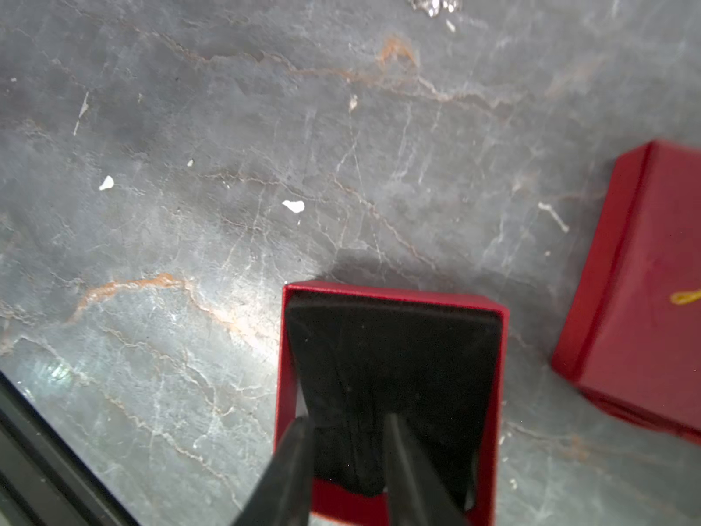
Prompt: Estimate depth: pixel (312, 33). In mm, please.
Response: About 145 millimetres from the camera.

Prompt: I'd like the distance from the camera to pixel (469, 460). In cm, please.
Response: That's 10.6 centimetres.

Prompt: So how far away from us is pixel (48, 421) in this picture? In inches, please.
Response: 7.0 inches or so.

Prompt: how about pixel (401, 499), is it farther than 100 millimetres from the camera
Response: No.

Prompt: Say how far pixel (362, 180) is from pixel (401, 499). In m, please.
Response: It comes to 0.114 metres.

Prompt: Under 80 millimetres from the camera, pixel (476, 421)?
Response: No.

